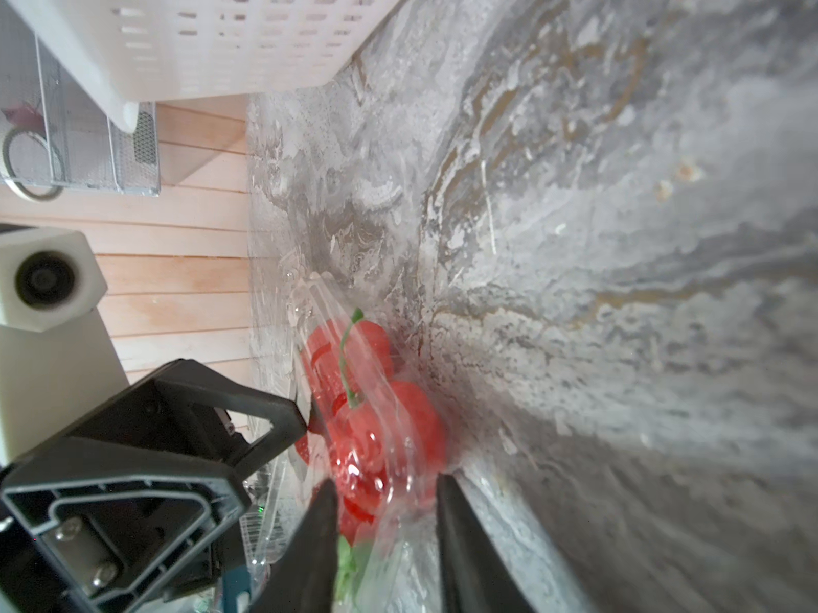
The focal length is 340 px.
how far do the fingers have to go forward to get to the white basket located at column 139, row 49 about 7.6 cm
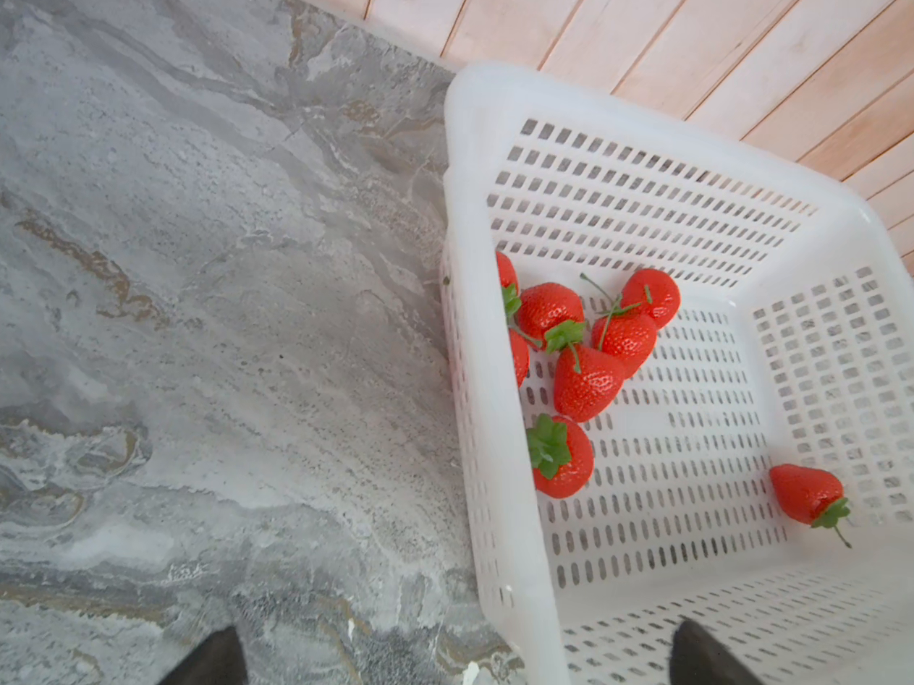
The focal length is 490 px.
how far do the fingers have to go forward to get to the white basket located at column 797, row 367 about 25.9 cm
